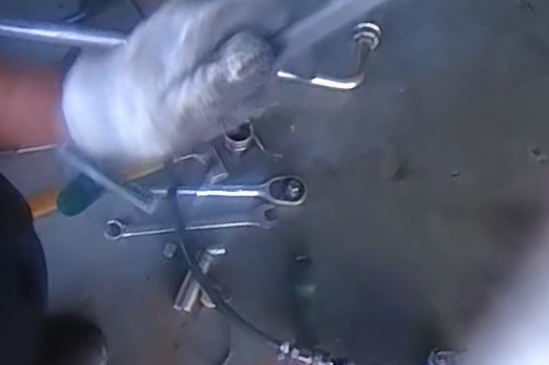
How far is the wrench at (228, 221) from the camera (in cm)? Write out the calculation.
Edges: (104, 229), (276, 214)
Real size across the line of sight ≈ 22.8 cm
Apparent size = √((276 − 104)² + (229 − 214)²) = 173 px
Focal length ≈ 630 px
Distance from the camera = focal length × real size ÷ apparent size = 630 × 22.8 ÷ 173 = 83.0 cm
